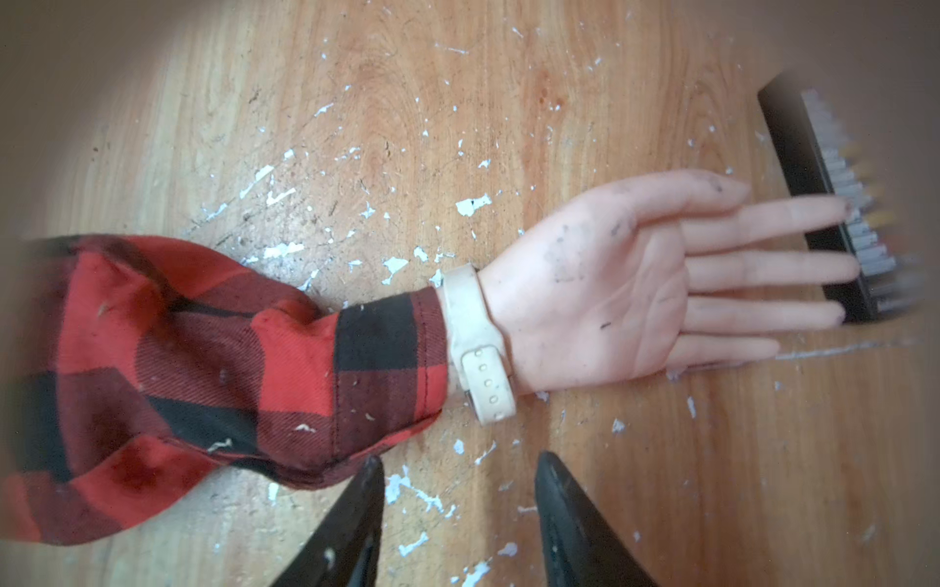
[request] A crop window is centered on the watch near x=476, y=331. To re-center it on the red-and-black plaid sleeve near x=204, y=365, which way should it slide, right or left?
[reply] left
[request] When the watch near x=476, y=331 and the red-and-black plaid sleeve near x=204, y=365 are slid together sideways, which edge of the red-and-black plaid sleeve near x=204, y=365 makes contact, right or left?
[reply] right
